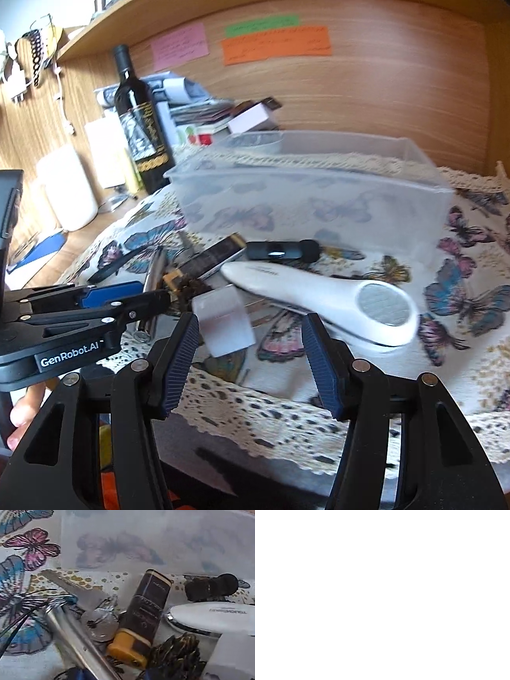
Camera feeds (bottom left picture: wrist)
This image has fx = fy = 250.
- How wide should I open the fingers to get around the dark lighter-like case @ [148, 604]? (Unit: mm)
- 22 mm.
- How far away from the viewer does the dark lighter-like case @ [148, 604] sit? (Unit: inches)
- 6.2 in.
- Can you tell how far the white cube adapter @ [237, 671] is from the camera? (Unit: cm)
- 11.5 cm.
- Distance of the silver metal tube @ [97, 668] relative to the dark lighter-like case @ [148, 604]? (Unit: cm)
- 5.8 cm.
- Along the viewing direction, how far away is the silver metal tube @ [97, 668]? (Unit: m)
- 0.123 m.
